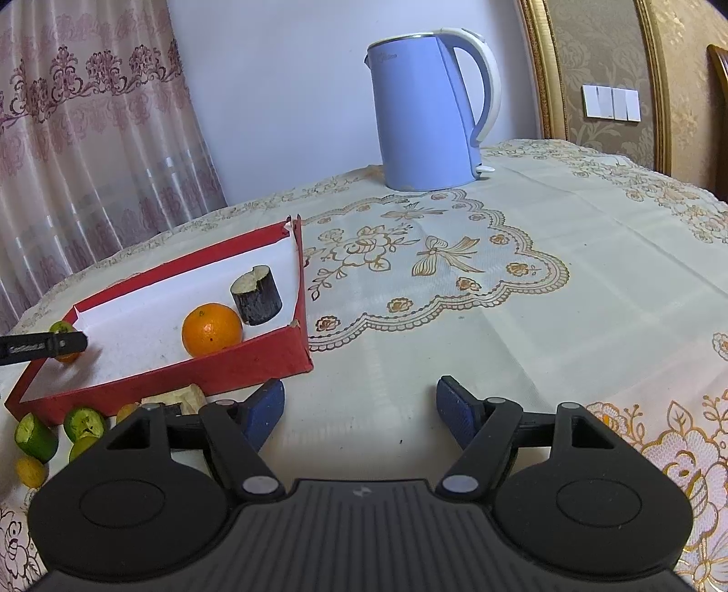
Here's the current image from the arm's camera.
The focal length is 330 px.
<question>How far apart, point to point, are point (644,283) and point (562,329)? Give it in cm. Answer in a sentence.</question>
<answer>I get 10 cm.</answer>
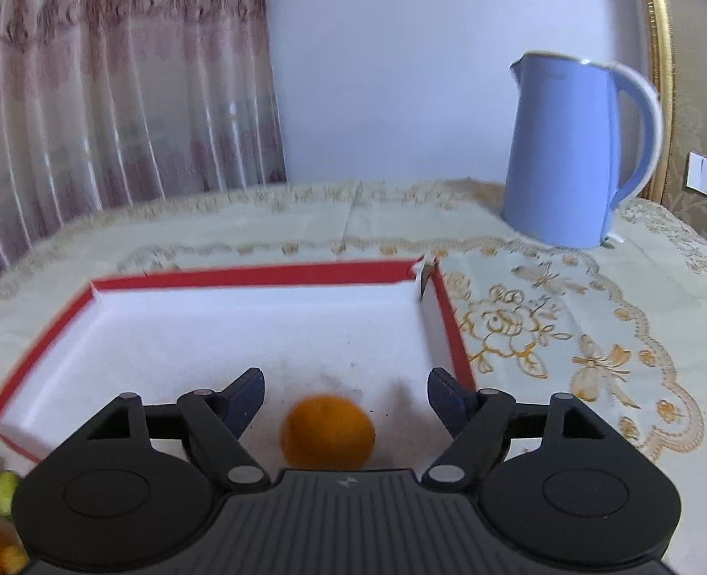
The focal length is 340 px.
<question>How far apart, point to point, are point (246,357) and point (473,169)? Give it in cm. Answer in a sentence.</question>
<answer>I get 94 cm.</answer>
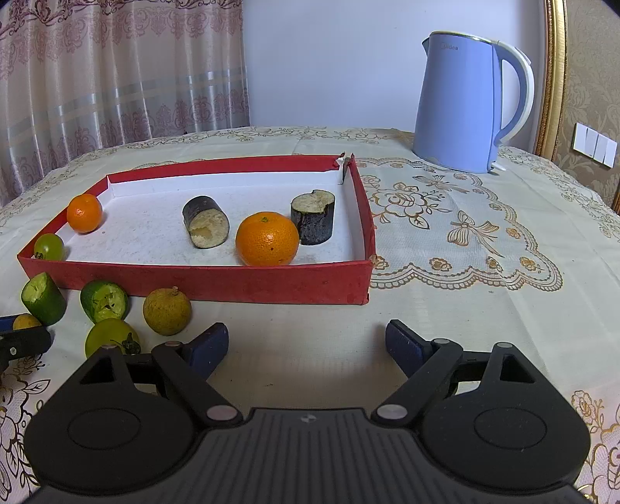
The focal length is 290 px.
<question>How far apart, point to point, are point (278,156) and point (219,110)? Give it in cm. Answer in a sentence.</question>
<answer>I get 109 cm.</answer>
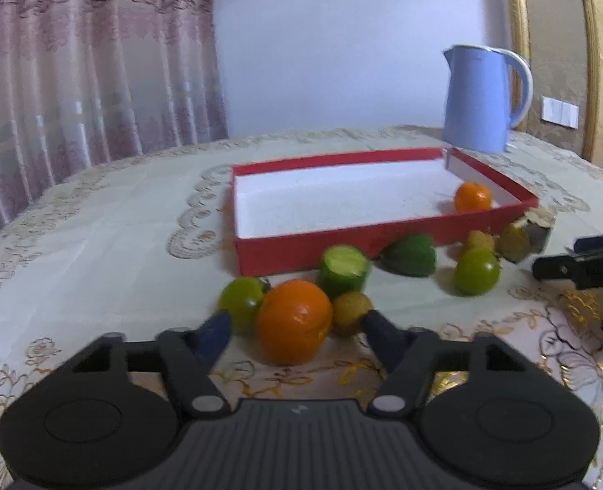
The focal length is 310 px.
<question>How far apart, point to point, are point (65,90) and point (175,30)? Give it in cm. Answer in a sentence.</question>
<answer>I get 57 cm.</answer>
